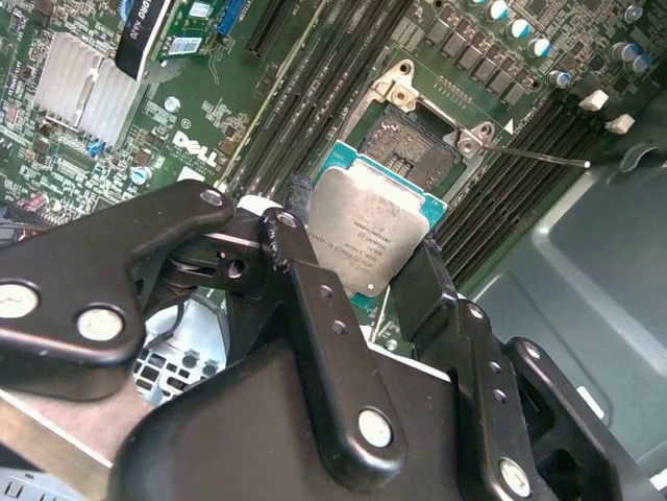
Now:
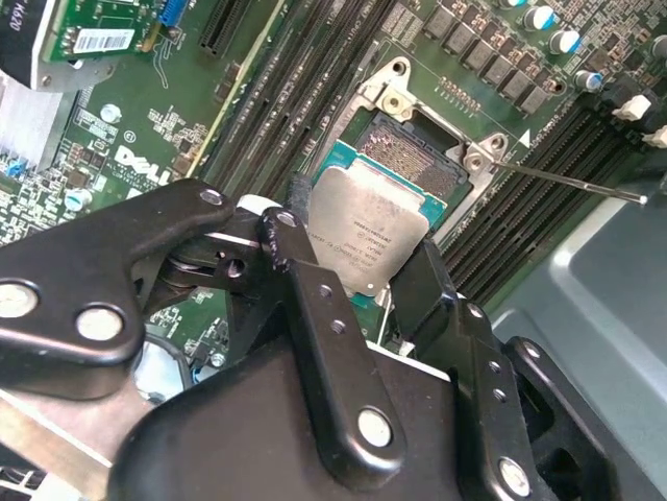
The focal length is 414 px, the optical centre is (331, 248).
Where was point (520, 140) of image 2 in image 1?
[505, 128]
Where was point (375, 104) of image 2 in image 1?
[385, 98]
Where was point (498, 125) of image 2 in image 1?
[486, 115]
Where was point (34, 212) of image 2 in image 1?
[104, 186]
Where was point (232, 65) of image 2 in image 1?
[271, 65]
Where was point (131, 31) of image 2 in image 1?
[200, 39]
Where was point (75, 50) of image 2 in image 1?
[169, 53]
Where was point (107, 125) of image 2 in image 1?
[169, 114]
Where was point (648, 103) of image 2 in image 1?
[606, 97]
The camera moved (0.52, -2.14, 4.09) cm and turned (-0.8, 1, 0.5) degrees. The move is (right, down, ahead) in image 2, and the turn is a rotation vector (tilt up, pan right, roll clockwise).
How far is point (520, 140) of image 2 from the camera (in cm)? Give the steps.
Same point in image 1: (505, 128)
Lens distortion: small
Without the rotation = (505, 128) rotated by (0.8, -1, -0.5) degrees = (496, 121)
Parallax in x = 496 − 520 = -24 px
Pixels from centre = 496 − 331 = 165 px
Depth = (focal length × move right − pixels from centre × move ahead) / parallax = (414 × 0.52 − 165 × 4.09) / (-24) = (215.28 − 674.85) / (-24) = -459.57 / (-24) = 19.1 cm
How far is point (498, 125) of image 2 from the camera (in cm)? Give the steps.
Same point in image 1: (486, 115)
Lens distortion: small
Without the rotation = (486, 115) rotated by (0.8, -1, -0.5) degrees = (477, 108)
Parallax in x = 477 − 498 = -21 px
Pixels from centre = 477 − 331 = 146 px
Depth = (focal length × move right − pixels from centre × move ahead) / parallax = (414 × 0.52 − 146 × 4.09) / (-21) = (215.28 − 597.14) / (-21) = -381.86 / (-21) = 18.2 cm
